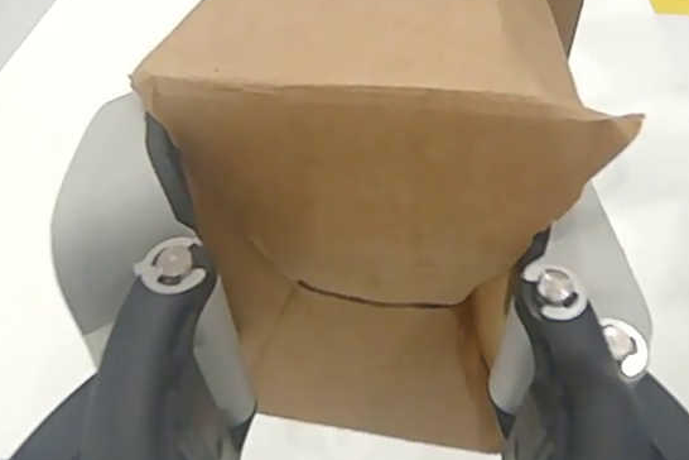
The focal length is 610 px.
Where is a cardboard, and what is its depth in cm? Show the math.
Location: (374, 116)
Opposite edges: (143, 61), (536, 233)
Apparent size = √((536 - 143)² + (233 - 61)²) = 429 px
Physical size ≈ 7.4 cm
Distance = focal length · physical size / apparent size = 610 · 7.4 / 429 = 10.5 cm
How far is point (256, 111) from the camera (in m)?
0.102
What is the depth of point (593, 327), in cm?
8.4
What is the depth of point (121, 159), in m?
0.102
